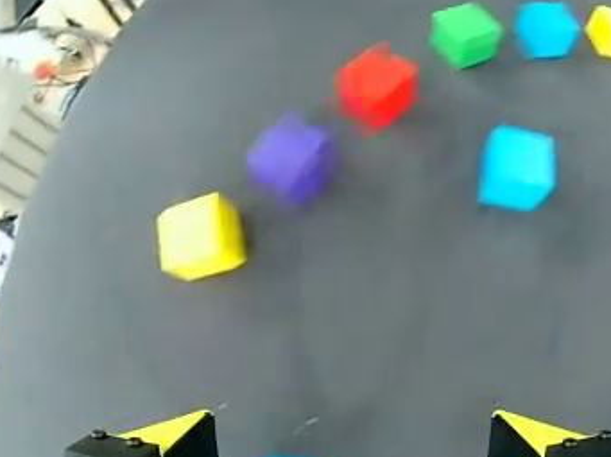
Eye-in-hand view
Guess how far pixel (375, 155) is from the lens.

8.1 in

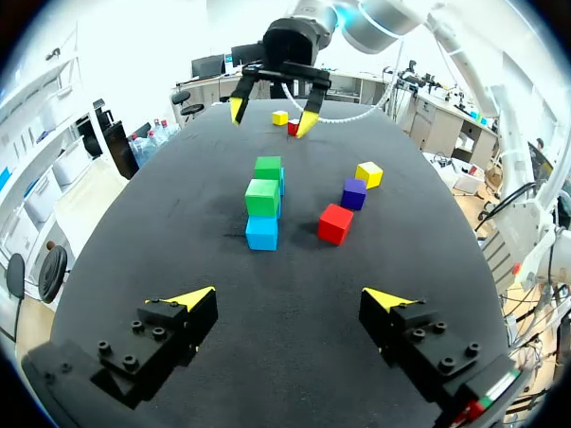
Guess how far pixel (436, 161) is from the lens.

58.3 in

